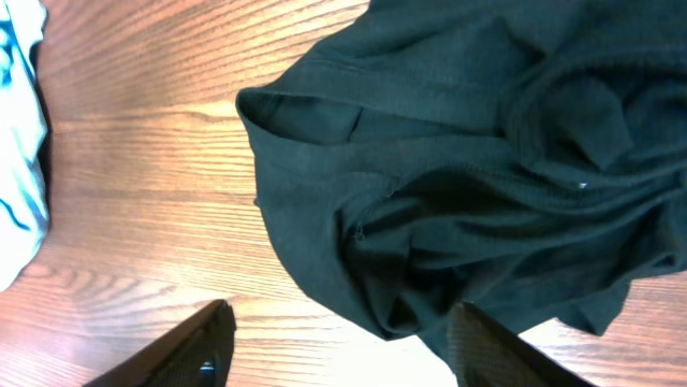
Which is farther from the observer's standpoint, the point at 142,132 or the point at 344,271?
the point at 142,132

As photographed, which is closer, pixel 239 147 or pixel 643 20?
pixel 643 20

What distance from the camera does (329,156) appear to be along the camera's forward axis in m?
0.178

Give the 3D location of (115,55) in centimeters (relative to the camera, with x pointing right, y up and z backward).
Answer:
(-19.9, 12.1, -30.5)

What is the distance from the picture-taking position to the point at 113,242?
351mm

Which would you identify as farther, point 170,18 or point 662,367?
point 170,18

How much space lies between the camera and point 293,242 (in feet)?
0.622

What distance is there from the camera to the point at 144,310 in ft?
1.159

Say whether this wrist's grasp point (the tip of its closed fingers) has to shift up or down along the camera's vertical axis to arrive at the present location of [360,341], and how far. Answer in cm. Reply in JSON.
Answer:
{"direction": "down", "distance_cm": 8.1}

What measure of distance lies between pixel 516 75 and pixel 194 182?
0.254 meters

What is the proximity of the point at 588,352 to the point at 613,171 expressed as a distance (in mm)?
136

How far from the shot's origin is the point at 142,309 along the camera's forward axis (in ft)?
1.162

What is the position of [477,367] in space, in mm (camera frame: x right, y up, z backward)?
(31, -39, -78)

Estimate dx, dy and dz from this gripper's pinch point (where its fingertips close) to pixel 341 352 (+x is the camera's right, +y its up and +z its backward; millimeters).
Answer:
(1, -93, -183)

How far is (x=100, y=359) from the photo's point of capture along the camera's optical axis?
1.299ft

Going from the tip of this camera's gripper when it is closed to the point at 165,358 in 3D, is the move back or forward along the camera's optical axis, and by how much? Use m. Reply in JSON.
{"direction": "back", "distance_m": 0.033}

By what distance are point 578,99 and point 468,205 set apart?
6.2 centimetres

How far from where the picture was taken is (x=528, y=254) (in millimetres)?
167

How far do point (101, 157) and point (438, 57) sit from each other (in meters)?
0.330

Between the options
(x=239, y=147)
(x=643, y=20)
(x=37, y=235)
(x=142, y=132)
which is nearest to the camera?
(x=643, y=20)

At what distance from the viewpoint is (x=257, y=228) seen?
28.5cm

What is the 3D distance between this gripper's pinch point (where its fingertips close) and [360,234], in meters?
0.077

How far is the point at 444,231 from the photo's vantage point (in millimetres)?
166

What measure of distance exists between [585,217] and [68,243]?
0.467 m

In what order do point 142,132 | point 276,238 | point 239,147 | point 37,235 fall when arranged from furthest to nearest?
point 37,235
point 142,132
point 239,147
point 276,238

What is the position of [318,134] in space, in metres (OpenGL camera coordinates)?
(-0.012, 0.031, -0.193)
